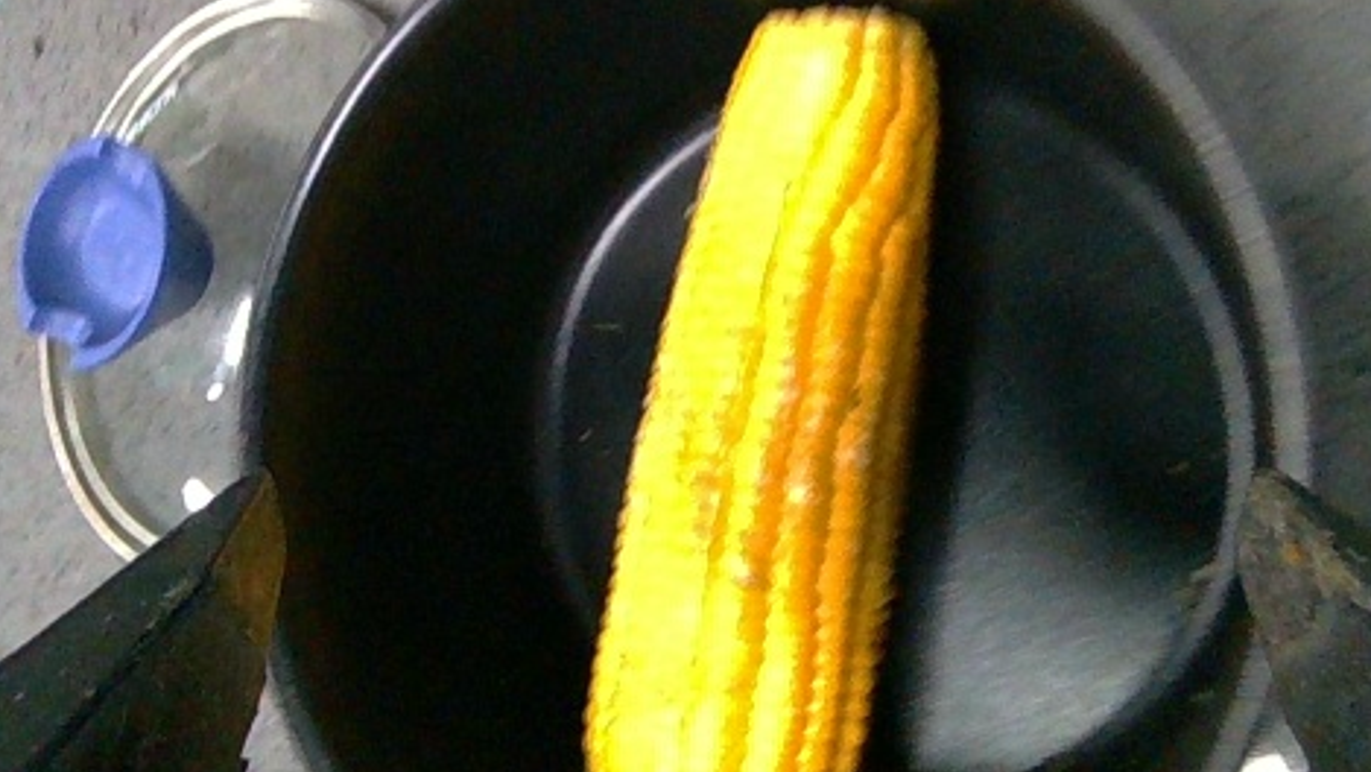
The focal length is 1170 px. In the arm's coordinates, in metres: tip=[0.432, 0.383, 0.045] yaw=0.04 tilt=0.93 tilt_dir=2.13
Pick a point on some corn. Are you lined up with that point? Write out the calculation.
Corn: at (758, 530)
Going straight down, the gripper lands at: (1082, 520)
Offset right in the picture ≈ -0.045 m
Offset up in the picture ≈ -0.002 m
Picture right, in the arm's axes = (cos(yaw), sin(yaw)) = (cos(0.04), sin(0.04)) = (0.999, 0.040)
Picture up, in the arm's axes = (-sin(yaw), cos(yaw)) = (-0.040, 0.999)
Move = offset right × picture right + offset up × picture up = -0.045 × (0.999, 0.040) + (-0.002) × (-0.040, 0.999) = (-0.045, -0.004) m
Goal = tip + move = (0.432, 0.383) + (-0.045, -0.004) = (0.387, 0.379) m
Length of the move = √((-0.045)² + (-0.004)²) = 0.045 m
Lined up (within 0.02 m)? 0.045 ≥ 0.02, so no
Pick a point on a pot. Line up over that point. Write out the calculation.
Pot: at (466, 285)
Going straight down, the gripper lands at: (1082, 520)
Offset right in the picture ≈ -0.109 m
Offset up in the picture ≈ 0.046 m
Picture right, in the arm's axes = (cos(yaw), sin(yaw)) = (cos(0.04), sin(0.04)) = (0.999, 0.040)
Picture up, in the arm's axes = (-sin(yaw), cos(yaw)) = (-0.040, 0.999)
Move = offset right × picture right + offset up × picture up = -0.109 × (0.999, 0.040) + 0.046 × (-0.040, 0.999) = (-0.111, 0.042) m
Goal = tip + move = (0.432, 0.383) + (-0.111, 0.042) = (0.321, 0.425) m
Length of the move = √((-0.111)² + 0.042²) = 0.119 m
Lined up before the move (within 0.02 m)? 0.119 ≥ 0.02, so no
